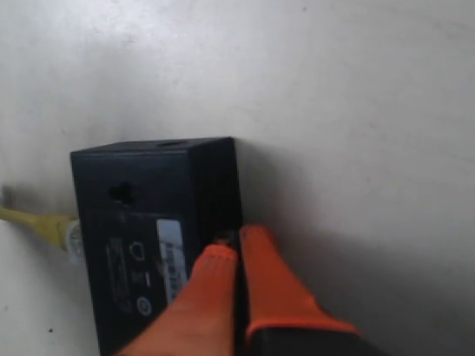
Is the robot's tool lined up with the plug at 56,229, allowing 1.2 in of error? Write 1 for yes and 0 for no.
0

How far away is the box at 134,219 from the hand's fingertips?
0.033 m

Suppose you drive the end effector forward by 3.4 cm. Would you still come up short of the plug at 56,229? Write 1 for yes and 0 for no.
1

